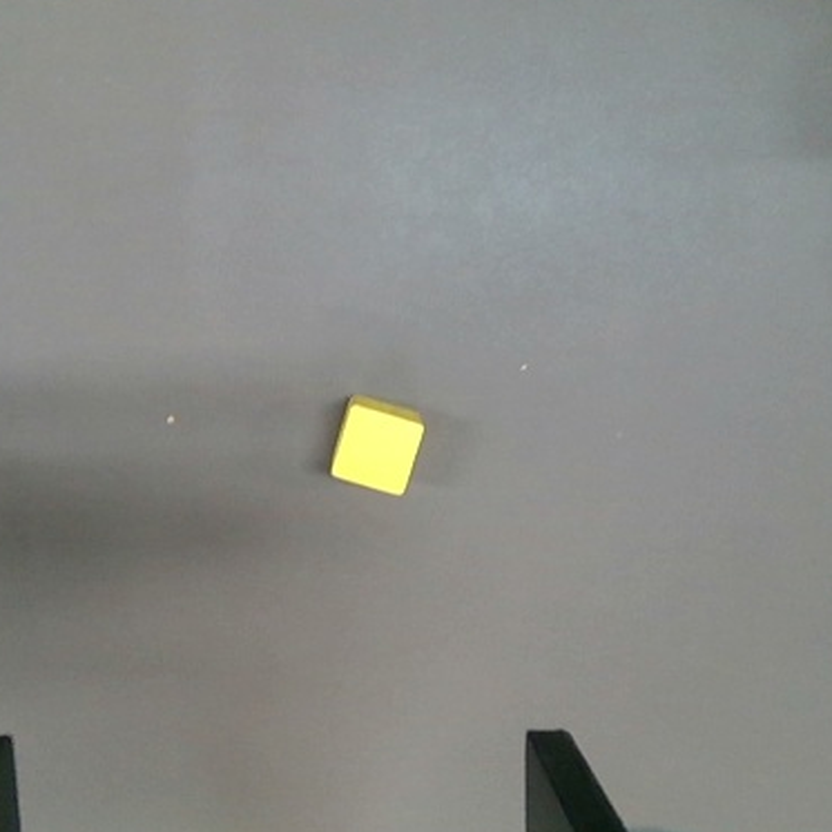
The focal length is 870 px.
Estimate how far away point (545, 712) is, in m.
0.640
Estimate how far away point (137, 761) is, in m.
0.663
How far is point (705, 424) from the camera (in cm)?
59.0
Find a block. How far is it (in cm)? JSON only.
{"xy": [378, 444], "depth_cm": 55.4}
